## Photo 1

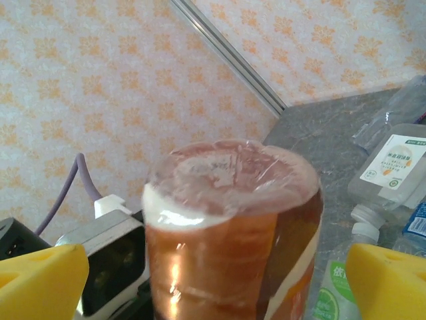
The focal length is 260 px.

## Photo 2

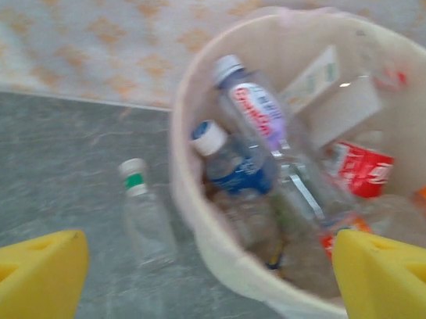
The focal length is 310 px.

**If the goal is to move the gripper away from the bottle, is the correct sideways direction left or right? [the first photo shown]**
left

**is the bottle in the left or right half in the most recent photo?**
left

